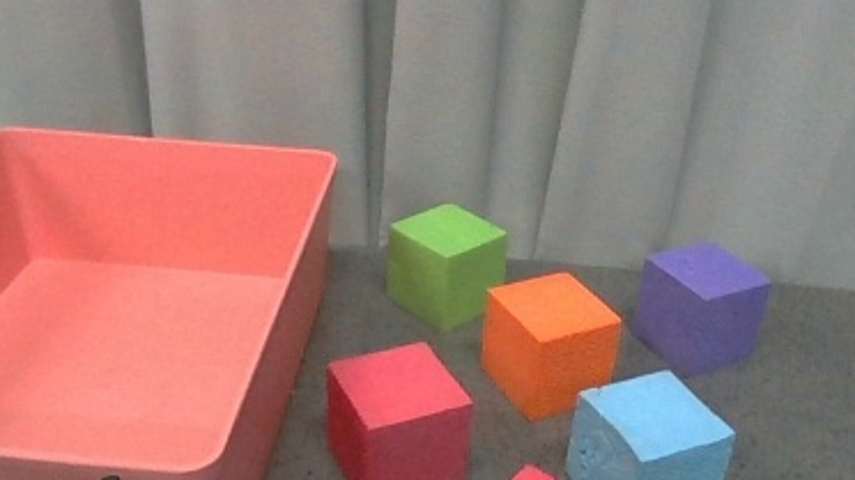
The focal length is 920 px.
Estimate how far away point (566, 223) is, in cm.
70.6
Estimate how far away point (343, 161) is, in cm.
70.2
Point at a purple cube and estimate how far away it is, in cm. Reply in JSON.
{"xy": [704, 299], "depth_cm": 57.7}
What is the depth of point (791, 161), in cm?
66.4
